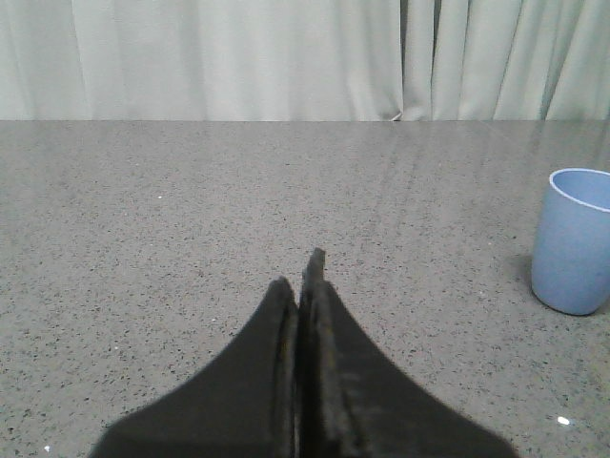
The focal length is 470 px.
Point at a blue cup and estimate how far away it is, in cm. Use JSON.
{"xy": [570, 260], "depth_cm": 36.8}
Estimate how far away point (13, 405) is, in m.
0.296
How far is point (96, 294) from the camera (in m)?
0.393
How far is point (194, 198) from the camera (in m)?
0.549
